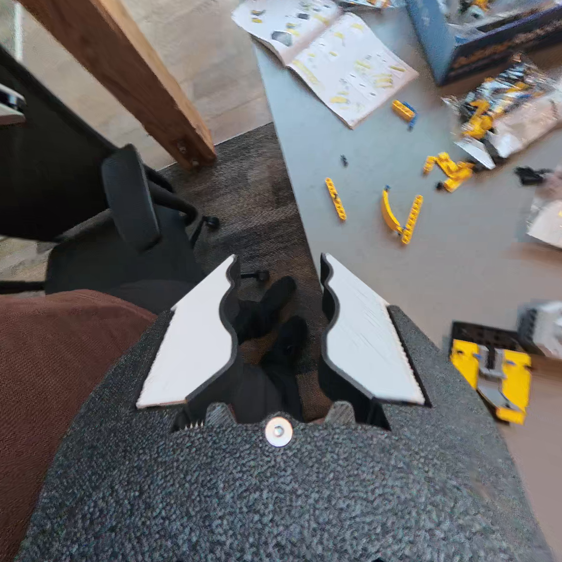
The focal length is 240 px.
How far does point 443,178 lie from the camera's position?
1.097ft

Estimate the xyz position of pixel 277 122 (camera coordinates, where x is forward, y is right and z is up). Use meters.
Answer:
(0.409, -0.005, 0.274)

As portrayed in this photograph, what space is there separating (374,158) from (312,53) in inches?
8.63

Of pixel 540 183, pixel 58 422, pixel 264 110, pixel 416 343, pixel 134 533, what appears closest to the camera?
pixel 134 533

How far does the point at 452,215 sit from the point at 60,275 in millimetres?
1049

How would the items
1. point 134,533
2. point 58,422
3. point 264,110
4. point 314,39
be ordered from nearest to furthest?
point 134,533
point 58,422
point 314,39
point 264,110

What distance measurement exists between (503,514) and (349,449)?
0.095 feet

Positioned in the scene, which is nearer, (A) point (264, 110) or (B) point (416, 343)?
(B) point (416, 343)

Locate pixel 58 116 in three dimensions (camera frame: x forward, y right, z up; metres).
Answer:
(0.498, -0.470, 0.346)

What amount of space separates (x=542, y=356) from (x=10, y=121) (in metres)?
0.538

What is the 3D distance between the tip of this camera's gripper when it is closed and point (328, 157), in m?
0.301

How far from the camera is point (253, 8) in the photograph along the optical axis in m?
0.453

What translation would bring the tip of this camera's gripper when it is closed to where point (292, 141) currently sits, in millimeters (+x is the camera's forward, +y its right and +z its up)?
(245, 19, 221)

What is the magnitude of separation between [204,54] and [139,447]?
194.3 centimetres

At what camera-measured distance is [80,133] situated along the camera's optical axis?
54.9 cm

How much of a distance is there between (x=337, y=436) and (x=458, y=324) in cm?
31.2

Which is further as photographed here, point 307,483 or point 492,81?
point 492,81

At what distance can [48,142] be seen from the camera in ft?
1.694

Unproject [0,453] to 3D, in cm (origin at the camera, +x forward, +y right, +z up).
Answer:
(10.3, -12.2, -7.5)

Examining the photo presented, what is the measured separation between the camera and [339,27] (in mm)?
393

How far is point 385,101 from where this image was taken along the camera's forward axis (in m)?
0.370

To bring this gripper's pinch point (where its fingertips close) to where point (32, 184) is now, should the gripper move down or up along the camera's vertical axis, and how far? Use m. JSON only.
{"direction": "up", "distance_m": 0.193}

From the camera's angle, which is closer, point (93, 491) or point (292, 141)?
point (93, 491)

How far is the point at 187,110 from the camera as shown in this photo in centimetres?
103.7

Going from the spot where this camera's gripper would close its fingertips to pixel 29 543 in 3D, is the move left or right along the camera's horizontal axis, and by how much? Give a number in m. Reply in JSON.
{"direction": "left", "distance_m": 0.042}

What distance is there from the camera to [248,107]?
1.249 metres

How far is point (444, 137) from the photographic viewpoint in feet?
1.121
